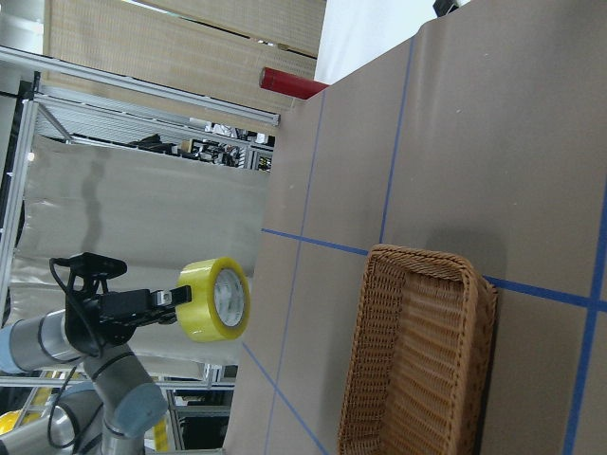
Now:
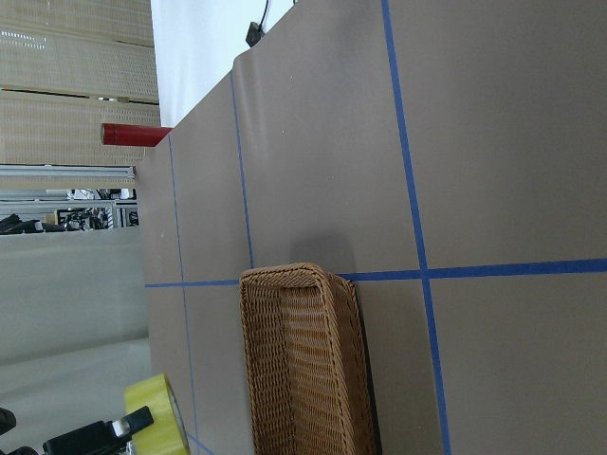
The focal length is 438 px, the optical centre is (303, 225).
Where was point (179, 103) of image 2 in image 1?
[338, 62]
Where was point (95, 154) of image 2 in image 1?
[244, 94]
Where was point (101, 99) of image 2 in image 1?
[261, 42]
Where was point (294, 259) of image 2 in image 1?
[434, 246]
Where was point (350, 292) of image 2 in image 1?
[491, 297]
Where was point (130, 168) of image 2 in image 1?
[276, 115]
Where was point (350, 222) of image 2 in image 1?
[513, 225]
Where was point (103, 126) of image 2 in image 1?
[264, 70]
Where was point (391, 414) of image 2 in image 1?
[501, 435]
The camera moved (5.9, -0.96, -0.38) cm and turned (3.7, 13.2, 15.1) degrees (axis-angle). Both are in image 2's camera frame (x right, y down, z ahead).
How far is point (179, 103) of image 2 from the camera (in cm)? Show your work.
In image 1: (338, 62)
Lens distortion: small
Without the rotation = (338, 62) rotated by (-3.7, -13.2, -15.1) degrees = (198, 100)
Shift in x = 198 - 179 = 19 px
Pixels from centre = 198 - 303 = -105 px
Depth = (focal length * move right - pixels from centre * move ahead) / shift = (438 * 5.9 - (-105) * (-0.38)) / 19 = (2584.2 - 39.9) / 19 = 2544.3 / 19 = 133.9 cm
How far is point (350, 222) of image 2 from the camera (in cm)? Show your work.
In image 1: (513, 225)
Lens distortion: small
Without the rotation = (513, 225) rotated by (-3.7, -13.2, -15.1) degrees = (397, 214)
Shift in x = 397 - 350 = 47 px
Pixels from centre = 397 - 303 = 94 px
Depth = (focal length * move right - pixels from centre * move ahead) / shift = (438 * 5.9 - 94 * (-0.38)) / 47 = (2584.2 - (-35.72)) / 47 = 2619.92 / 47 = 55.7 cm
